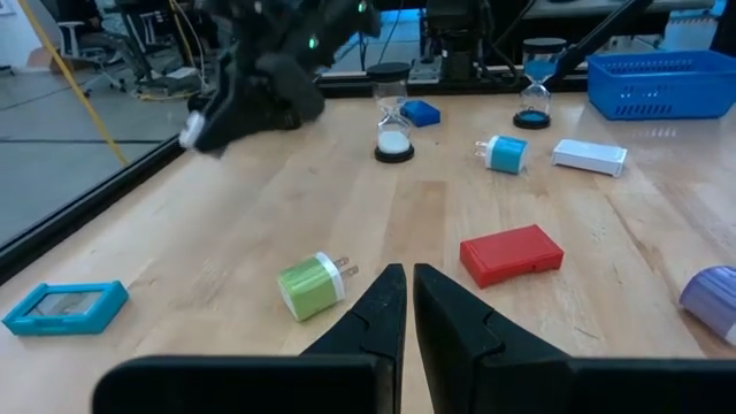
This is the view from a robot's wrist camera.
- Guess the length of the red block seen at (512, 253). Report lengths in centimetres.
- 6.5 centimetres end to end.
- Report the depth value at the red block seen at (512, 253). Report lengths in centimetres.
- Close to 25.4 centimetres.
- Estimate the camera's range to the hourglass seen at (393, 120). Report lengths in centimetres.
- The hourglass seen at (393, 120) sits about 41.4 centimetres away.
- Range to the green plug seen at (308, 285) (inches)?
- Looks like 9.0 inches.
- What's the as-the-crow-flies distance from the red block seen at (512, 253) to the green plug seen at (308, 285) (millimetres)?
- Estimated: 138 millimetres.
